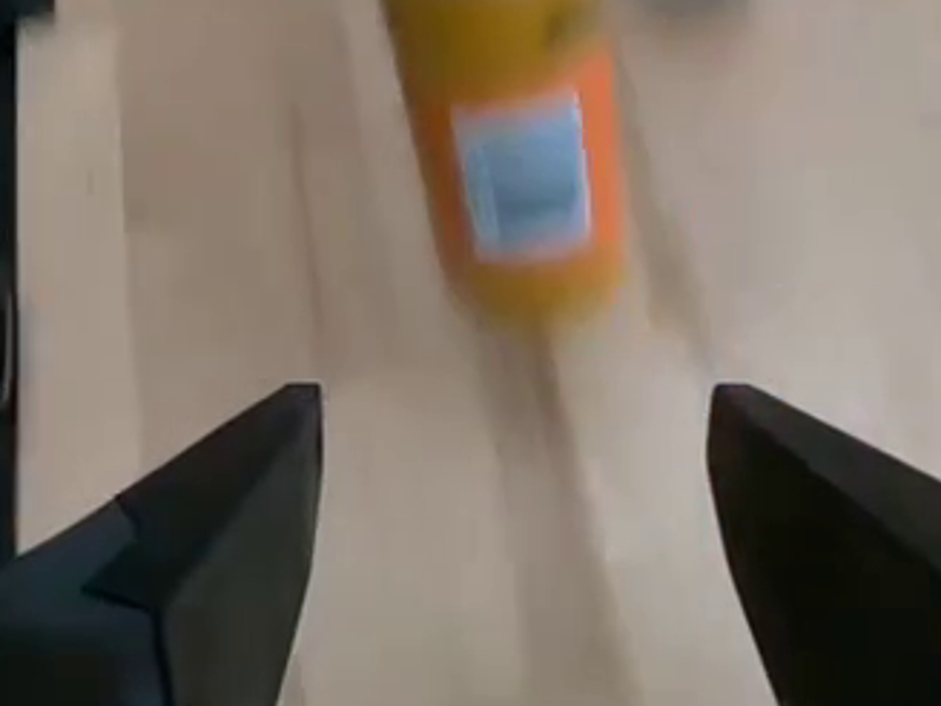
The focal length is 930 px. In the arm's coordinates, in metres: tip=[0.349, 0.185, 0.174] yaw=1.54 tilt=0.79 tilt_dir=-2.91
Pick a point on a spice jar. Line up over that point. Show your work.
Spice jar: at (514, 110)
Where the gripper would land: (620, 554)
Offset right in the image ≈ -0.005 m
Offset up in the image ≈ 0.071 m
Image right, in the arm's axes = (cos(yaw), sin(yaw)) = (cos(1.54), sin(1.54)) = (0.031, 1.000)
Image up, in the arm's axes = (-sin(yaw), cos(yaw)) = (-1.000, 0.031)
Move = offset right × image right + offset up × image up = -0.005 × (0.031, 1.000) + 0.071 × (-1.000, 0.031) = (-0.071, -0.003) m
Target = tip + move = (0.349, 0.185) + (-0.071, -0.003) = (0.278, 0.182) m
Distance to move = √((-0.071)² + (-0.003)²) = 0.071 m
Lined up before the move (within 0.02 m)? 0.071 ≥ 0.02, so no
